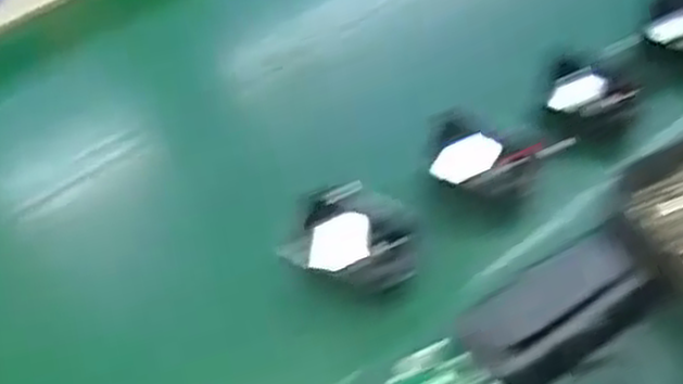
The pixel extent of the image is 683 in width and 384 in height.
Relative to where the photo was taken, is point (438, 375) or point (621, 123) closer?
point (438, 375)

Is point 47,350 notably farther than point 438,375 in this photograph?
Yes

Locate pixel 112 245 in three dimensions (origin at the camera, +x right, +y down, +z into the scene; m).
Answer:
(-0.197, 0.046, 0.758)

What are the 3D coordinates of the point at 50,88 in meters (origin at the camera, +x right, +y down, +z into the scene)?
(-0.241, -0.086, 0.727)

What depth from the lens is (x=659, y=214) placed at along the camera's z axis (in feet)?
1.572

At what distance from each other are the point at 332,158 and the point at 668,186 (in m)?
0.416

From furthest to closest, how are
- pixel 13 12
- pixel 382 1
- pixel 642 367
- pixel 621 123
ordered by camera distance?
1. pixel 382 1
2. pixel 13 12
3. pixel 621 123
4. pixel 642 367

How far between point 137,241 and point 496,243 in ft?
1.198

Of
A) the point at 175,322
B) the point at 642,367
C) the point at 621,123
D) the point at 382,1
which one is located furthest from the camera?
the point at 382,1

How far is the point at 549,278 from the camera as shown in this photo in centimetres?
45.6

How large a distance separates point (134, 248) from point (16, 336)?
0.387 ft

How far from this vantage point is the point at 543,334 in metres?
0.445

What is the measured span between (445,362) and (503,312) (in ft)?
0.136

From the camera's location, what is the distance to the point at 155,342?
0.752 meters

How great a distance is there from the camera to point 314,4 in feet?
2.734

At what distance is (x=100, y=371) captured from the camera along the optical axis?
0.724 m

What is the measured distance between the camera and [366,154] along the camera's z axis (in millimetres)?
864

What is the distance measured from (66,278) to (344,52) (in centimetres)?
33.0

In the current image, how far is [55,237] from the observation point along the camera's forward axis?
0.738 m

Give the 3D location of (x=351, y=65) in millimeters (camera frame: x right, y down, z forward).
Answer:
(10, -125, 846)

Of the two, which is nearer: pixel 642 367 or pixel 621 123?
pixel 642 367

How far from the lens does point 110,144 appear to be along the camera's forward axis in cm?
76.4

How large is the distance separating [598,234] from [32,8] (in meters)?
0.489
